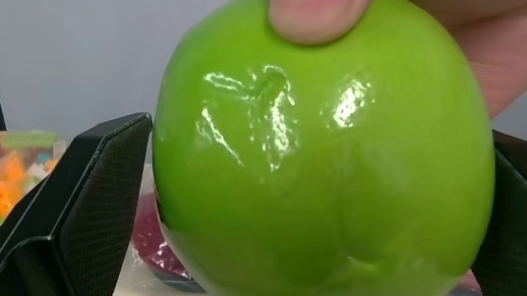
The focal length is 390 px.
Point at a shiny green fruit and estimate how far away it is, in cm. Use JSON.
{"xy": [322, 163], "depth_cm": 6.4}
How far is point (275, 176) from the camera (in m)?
0.065
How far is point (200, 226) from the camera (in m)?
0.070
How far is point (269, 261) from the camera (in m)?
0.068
